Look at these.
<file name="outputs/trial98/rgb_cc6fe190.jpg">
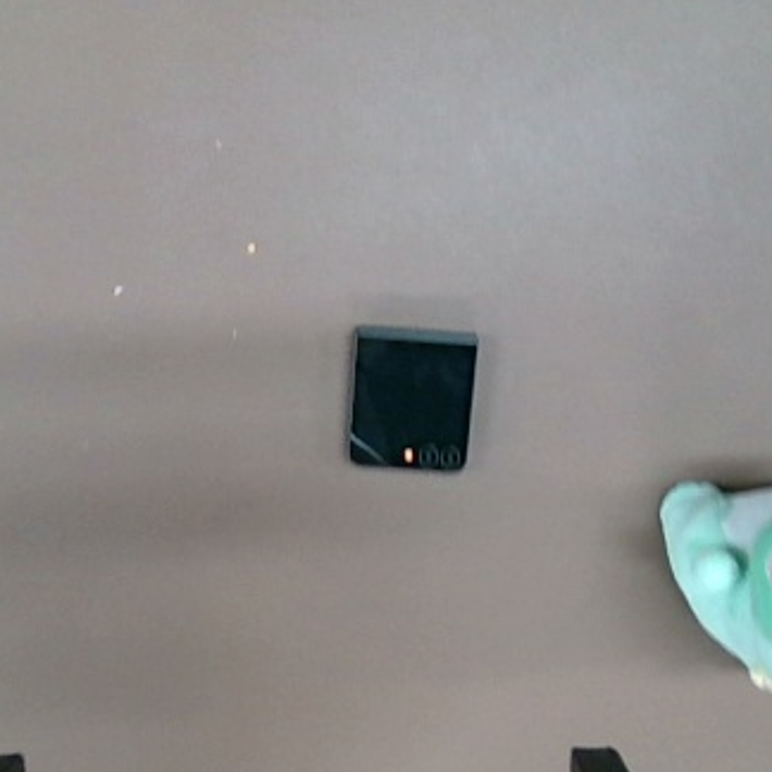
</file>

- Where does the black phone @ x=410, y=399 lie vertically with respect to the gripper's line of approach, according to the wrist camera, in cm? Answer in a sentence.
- Nudge it 3.5 cm up.
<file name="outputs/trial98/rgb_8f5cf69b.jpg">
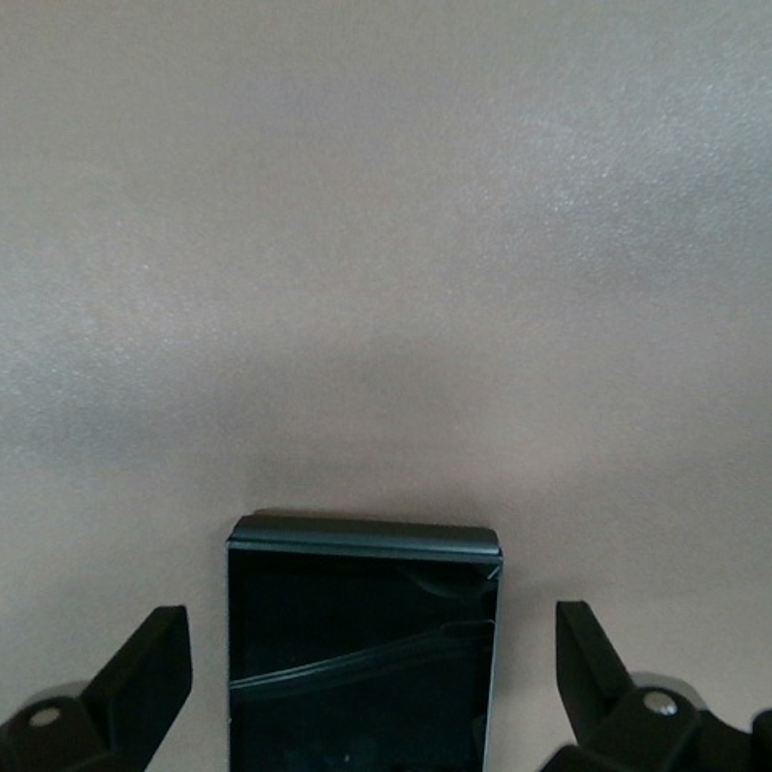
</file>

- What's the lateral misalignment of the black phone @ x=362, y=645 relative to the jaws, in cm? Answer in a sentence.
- I'd say 0.3 cm left.
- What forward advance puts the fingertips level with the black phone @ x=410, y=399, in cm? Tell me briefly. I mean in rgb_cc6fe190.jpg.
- 38.9 cm or so.
